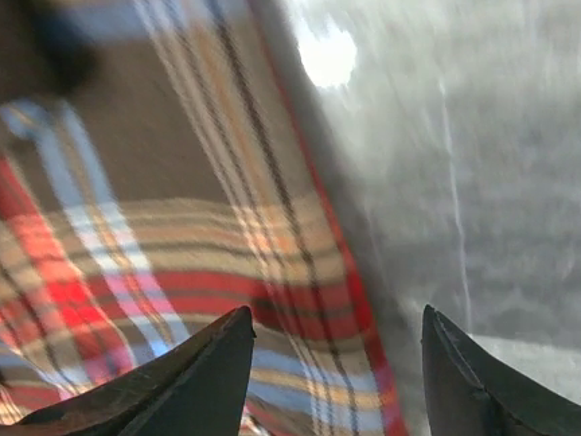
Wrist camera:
### In terms of depth, which comes first from the camera: the spot at pixel (74, 97) or the spot at pixel (4, 229)?
spot at pixel (74, 97)

### Depth comparison between the spot at pixel (301, 369) and the spot at pixel (580, 415): which is farther?
spot at pixel (301, 369)

### Check which of the spot at pixel (245, 86) and the spot at pixel (131, 322) is farther from the camera.
spot at pixel (131, 322)

### depth from camera for the spot at pixel (535, 222)
[cm] Round it. Leave out the unit.
12

